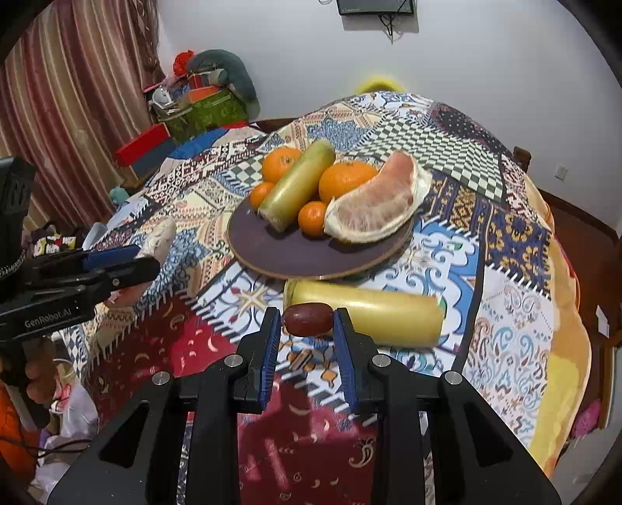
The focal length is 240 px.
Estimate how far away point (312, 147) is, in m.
0.244
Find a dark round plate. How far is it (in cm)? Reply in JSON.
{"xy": [296, 256], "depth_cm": 22.2}
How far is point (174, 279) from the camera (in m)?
0.226
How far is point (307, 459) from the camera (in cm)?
10.4
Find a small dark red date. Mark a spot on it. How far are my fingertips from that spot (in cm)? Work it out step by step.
Where the fingertips would meet: at (306, 324), depth: about 12.9 cm
Small dark red date: at (308, 319), depth: about 11.4 cm
Forward = object depth - fingertip depth = 11.4 - 12.9 = -1.5 cm
Right of the fingertips: about 0.1 cm
Down from the fingertips: about -0.6 cm
Straight-line distance = sqrt(forward^2 + right^2 + down^2) = sqrt((-1.5)^2 + 0.1^2 + (-0.6)^2) = 1.6 cm
